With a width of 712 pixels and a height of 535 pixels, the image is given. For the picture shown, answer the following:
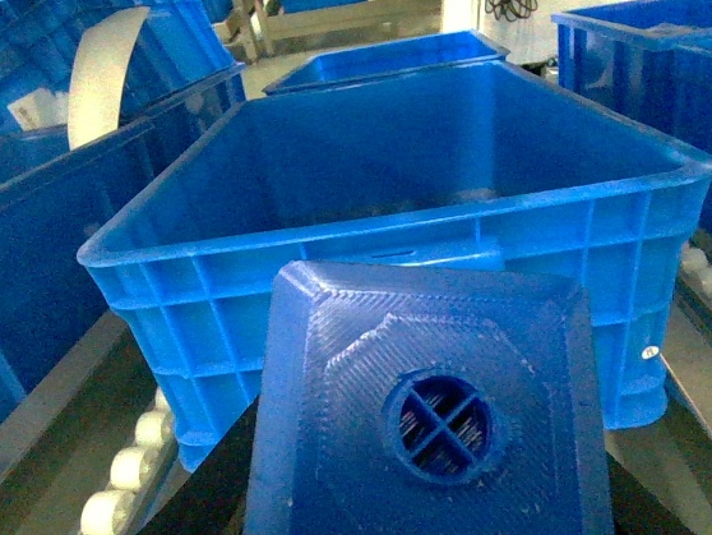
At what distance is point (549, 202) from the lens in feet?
0.749

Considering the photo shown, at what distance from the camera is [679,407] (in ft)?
1.014

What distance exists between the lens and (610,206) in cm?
23.3

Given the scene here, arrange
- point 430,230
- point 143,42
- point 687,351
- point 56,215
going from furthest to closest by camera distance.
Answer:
point 143,42 → point 56,215 → point 687,351 → point 430,230

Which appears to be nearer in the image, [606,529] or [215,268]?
[606,529]

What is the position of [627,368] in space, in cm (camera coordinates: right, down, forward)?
(15.4, 5.8, 28.8)

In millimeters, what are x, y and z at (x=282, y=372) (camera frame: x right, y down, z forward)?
(-9, 13, 65)

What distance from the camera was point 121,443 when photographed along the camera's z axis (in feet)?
1.281

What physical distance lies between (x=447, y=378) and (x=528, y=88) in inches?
18.94

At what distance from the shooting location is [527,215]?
234 millimetres

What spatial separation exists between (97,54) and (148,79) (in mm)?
113

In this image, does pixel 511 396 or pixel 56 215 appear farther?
pixel 56 215

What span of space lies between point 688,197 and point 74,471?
0.421 metres

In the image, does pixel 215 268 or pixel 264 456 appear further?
pixel 215 268

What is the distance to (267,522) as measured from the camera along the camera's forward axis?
0.061m

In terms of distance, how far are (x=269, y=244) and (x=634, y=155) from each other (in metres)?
0.215

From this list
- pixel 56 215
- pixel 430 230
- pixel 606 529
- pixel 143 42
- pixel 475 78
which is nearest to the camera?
pixel 606 529

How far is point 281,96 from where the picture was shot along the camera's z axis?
2.039 ft

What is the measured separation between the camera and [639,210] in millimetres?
234

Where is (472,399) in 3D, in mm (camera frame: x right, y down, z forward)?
(14, 16, 61)

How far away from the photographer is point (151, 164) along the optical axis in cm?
64.8

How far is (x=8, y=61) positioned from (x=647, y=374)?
31.96 inches

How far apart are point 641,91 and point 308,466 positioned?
2.301 ft
